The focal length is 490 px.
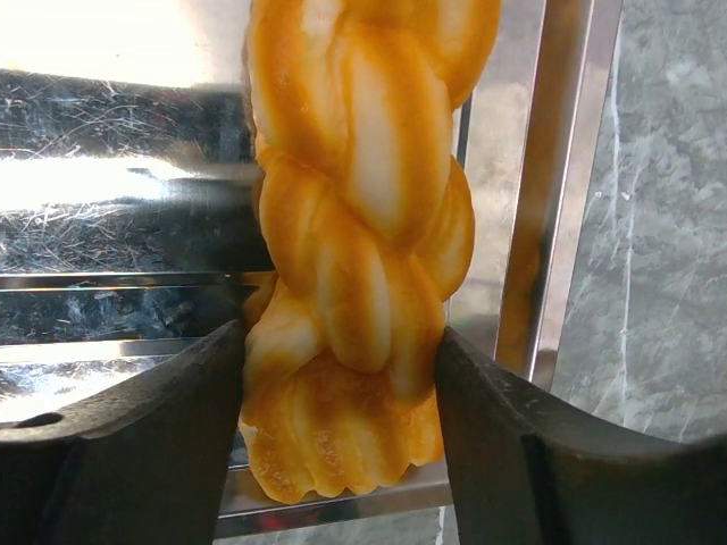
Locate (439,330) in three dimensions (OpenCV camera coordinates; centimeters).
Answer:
(2.0, 1.6, 13.0)

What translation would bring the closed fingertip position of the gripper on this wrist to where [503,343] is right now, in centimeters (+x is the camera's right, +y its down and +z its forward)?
(5.8, 0.8, 3.0)

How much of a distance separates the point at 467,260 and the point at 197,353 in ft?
0.24

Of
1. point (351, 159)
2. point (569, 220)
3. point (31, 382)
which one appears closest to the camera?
point (351, 159)

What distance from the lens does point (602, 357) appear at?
19.9 centimetres

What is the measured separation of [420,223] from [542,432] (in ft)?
0.20

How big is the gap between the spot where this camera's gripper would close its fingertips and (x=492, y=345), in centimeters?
6.2

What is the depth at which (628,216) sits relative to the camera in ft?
0.60

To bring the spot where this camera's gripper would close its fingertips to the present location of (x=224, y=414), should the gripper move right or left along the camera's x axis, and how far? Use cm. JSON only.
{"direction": "left", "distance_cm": 2.7}

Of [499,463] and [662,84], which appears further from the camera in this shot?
[662,84]

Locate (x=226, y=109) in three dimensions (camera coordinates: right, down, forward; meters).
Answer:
(-0.037, -0.044, 0.133)

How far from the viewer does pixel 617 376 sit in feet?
0.67

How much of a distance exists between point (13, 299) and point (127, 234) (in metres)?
0.04

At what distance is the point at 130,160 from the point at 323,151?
55 millimetres

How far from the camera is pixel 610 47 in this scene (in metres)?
0.16

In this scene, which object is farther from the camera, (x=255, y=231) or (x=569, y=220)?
(x=569, y=220)

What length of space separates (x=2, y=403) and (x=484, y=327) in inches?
6.00

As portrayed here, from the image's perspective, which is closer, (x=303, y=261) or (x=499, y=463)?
(x=499, y=463)

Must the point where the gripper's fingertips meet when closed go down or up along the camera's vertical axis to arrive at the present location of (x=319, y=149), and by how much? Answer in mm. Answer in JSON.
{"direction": "up", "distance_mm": 47}

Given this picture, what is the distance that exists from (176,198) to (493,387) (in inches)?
3.84

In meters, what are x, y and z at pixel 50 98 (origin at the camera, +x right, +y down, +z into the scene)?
(-0.078, -0.044, 0.121)

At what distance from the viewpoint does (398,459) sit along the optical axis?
0.14 m

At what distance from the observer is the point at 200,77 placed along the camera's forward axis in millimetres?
129

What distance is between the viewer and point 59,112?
0.12 m

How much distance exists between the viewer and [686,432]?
0.23 m

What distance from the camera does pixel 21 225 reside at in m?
0.13

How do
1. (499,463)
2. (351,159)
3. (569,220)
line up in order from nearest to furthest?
1. (499,463)
2. (351,159)
3. (569,220)
